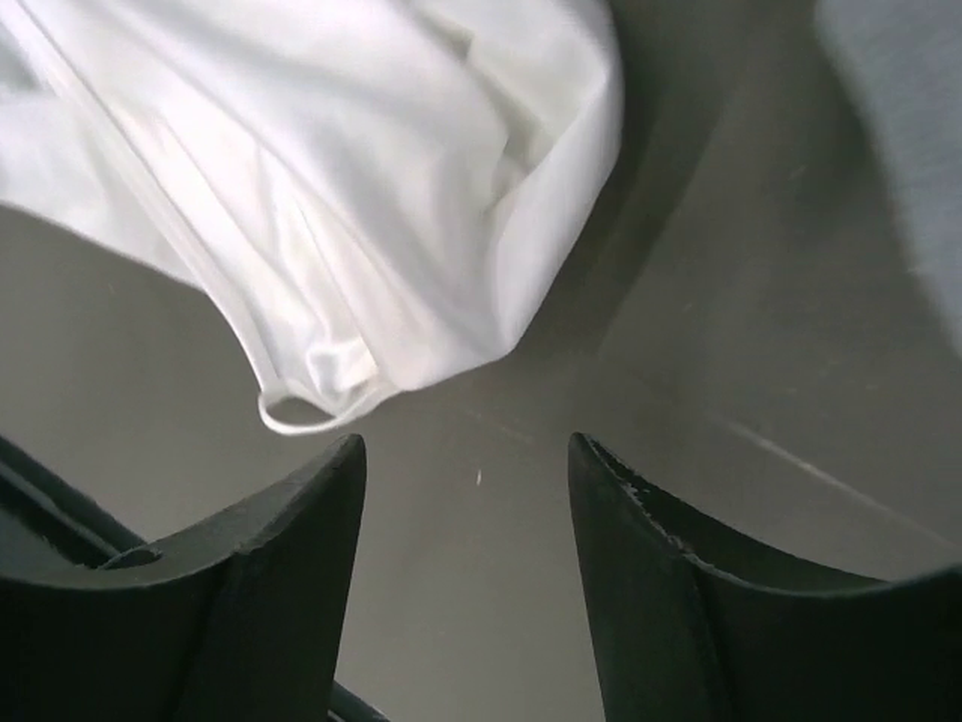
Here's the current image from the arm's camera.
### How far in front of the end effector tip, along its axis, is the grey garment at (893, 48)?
1.6 centimetres

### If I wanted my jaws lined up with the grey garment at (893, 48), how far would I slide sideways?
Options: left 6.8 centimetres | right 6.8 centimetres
right 6.8 centimetres

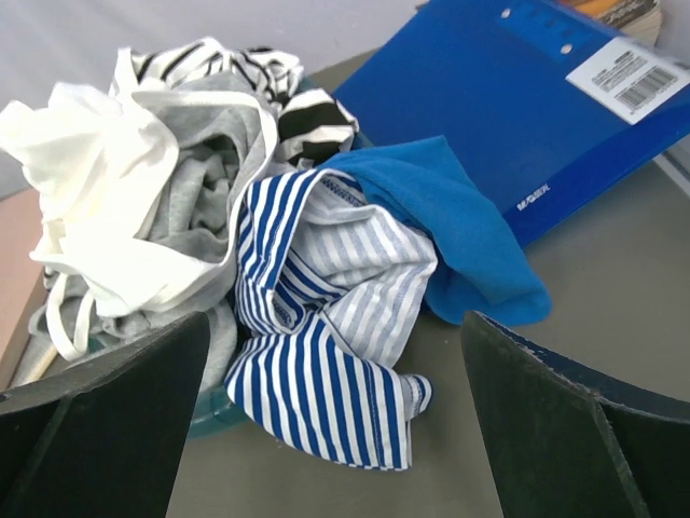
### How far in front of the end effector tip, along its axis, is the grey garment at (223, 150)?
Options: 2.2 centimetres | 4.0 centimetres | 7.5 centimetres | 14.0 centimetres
14.0 centimetres

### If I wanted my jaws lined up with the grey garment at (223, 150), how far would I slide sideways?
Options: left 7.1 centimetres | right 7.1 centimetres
left 7.1 centimetres

